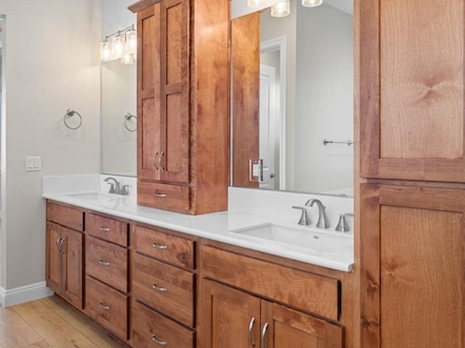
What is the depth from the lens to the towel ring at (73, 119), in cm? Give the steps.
Edges: (72, 109), (72, 130)
Actual span parallel to the image plane ≈ 19.4 cm
Apparent span = 130 − 109 = 21 px
Focal length ≈ 370 px
Distance = focal length × actual span ÷ apparent span = 370 × 19.4 ÷ 21 = 341.8 cm
